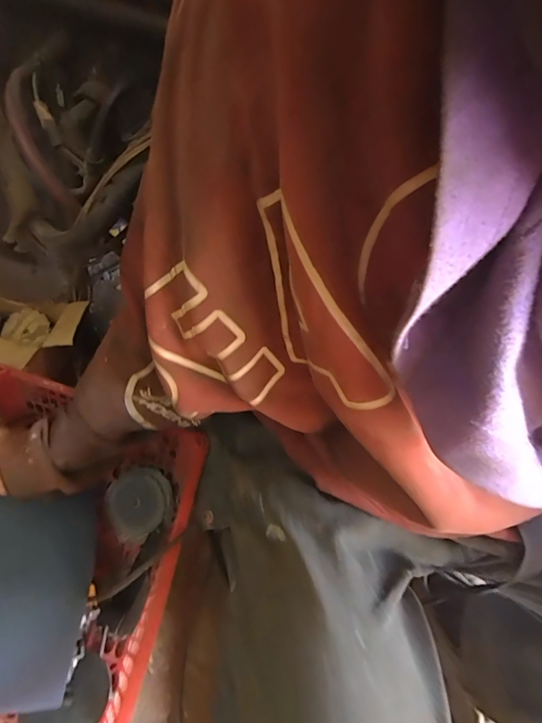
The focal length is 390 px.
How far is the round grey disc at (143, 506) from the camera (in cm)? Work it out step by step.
Edge pixels: (138, 466), (138, 546)
True size ≈ 11.5 cm
Apparent size = 546 − 466 = 80 px
Depth = focal length × true size ÷ apparent size = 390 × 11.5 ÷ 80 = 56.1 cm
